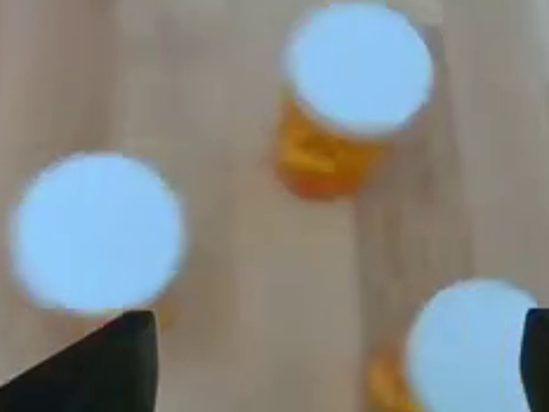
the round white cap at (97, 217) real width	0.045 m
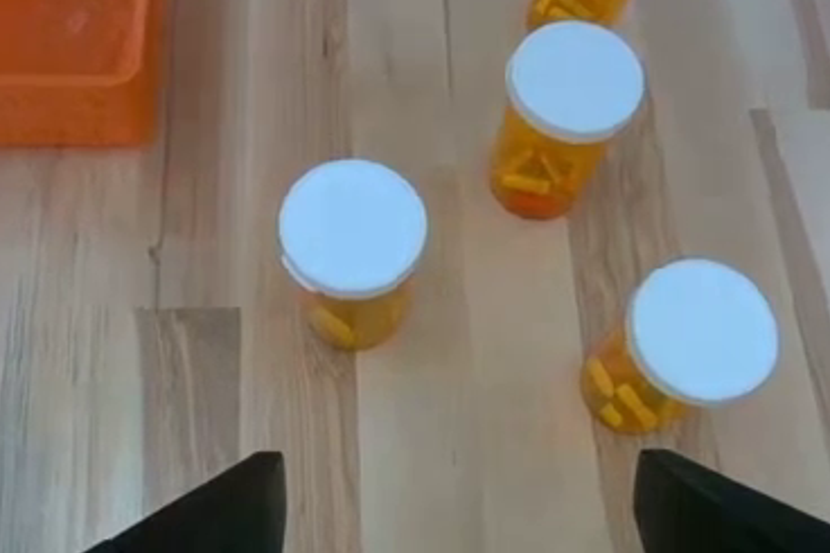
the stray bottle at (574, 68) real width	0.039 m
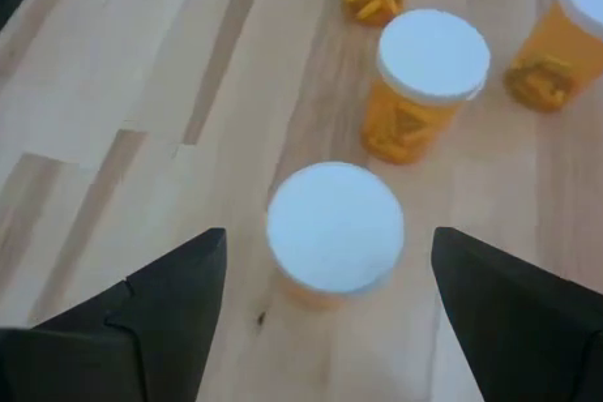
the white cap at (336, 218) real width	0.044 m
